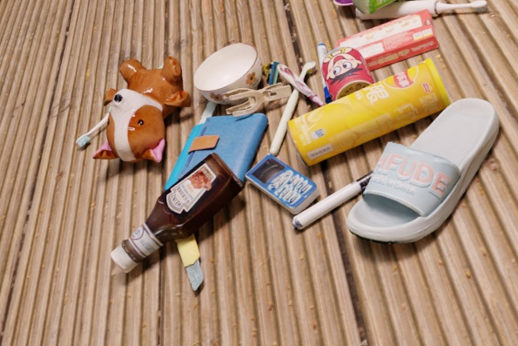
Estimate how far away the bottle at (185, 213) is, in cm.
107.7
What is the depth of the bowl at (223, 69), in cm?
127.9
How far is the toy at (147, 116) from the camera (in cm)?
128.1
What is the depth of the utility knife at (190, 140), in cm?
122.9
